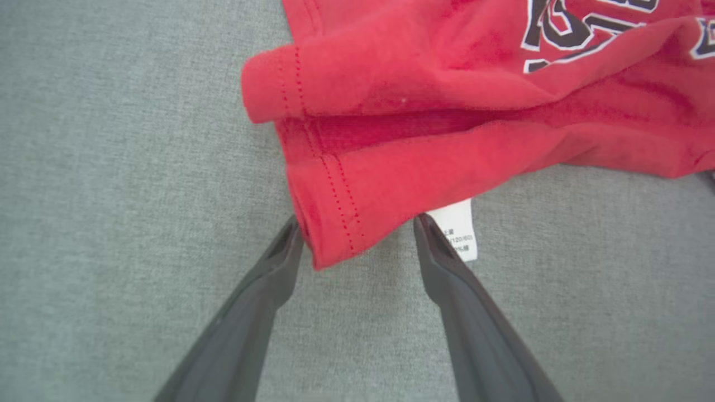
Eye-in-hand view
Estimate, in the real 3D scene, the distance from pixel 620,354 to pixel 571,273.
About 5 centimetres, straight-line.
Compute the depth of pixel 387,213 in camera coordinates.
Looks like 10 centimetres.
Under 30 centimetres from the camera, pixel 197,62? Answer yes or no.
yes
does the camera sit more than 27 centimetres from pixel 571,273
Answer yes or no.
no
